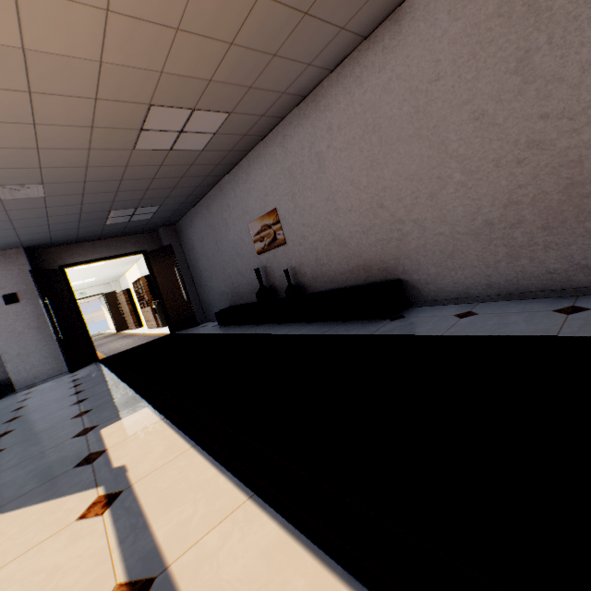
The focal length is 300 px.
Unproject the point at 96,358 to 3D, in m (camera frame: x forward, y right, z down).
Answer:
(7.49, -5.05, 1.60)

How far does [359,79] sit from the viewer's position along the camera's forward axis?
3344 millimetres

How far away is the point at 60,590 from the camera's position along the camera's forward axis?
113cm

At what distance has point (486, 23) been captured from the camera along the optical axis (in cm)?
243

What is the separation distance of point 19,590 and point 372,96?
14.6 ft

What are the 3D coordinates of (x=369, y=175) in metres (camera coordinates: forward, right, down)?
(3.59, 0.90, -1.45)

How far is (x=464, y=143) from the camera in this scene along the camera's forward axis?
2781 millimetres

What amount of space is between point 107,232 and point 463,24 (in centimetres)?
780

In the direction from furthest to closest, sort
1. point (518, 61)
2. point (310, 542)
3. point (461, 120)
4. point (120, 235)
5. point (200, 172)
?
point (120, 235), point (200, 172), point (461, 120), point (518, 61), point (310, 542)

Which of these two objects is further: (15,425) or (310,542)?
(15,425)

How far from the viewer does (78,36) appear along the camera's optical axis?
7.21 ft

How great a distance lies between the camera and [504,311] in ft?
8.57

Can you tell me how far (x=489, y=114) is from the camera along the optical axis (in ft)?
8.46

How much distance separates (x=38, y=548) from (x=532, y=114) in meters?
4.22

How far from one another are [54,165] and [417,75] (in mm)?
4394

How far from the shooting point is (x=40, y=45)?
218cm

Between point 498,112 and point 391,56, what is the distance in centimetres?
126

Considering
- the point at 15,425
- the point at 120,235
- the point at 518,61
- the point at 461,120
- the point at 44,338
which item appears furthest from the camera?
the point at 120,235

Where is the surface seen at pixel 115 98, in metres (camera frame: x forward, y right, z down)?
(2.93, -1.78, -1.95)

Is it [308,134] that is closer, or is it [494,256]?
[494,256]

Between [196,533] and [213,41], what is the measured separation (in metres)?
3.51

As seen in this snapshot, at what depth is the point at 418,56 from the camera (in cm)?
285

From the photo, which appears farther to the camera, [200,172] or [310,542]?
[200,172]
